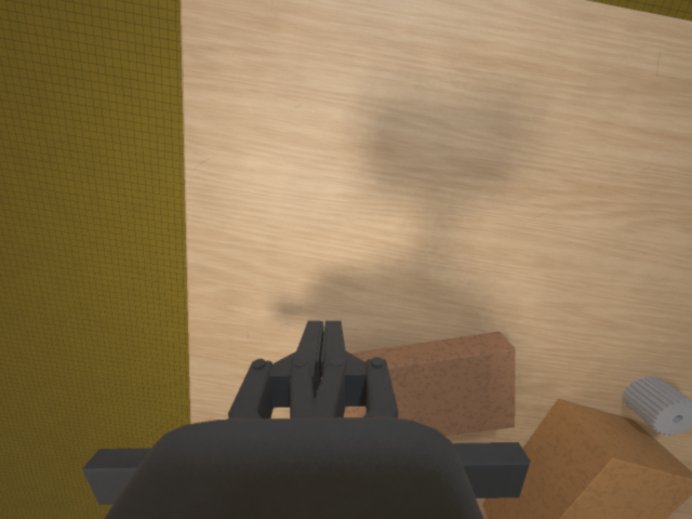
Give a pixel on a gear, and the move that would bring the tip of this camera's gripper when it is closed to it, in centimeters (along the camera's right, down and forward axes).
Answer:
(660,406), offset (22.7, 6.4, 5.5)

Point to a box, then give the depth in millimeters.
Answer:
(452, 383), 186 millimeters

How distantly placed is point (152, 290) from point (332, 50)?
3.467 ft

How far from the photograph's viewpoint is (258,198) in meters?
0.17

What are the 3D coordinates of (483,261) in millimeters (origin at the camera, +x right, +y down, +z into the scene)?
(90, 1, 181)

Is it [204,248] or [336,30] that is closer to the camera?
[336,30]

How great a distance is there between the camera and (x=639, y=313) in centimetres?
19.1

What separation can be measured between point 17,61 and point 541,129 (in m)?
1.23

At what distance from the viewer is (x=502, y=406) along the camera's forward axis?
192 millimetres

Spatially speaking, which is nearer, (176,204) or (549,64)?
(549,64)

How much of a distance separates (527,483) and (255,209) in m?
0.29

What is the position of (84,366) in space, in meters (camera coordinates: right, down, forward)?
(-0.996, 0.406, 1.051)

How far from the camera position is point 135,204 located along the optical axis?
2.802ft

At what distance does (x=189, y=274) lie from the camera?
18.7cm

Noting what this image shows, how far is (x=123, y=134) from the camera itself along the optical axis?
0.79 metres

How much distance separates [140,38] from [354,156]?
930mm

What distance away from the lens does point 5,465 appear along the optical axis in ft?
4.04

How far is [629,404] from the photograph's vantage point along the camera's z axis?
0.21 meters

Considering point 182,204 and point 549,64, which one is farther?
point 182,204
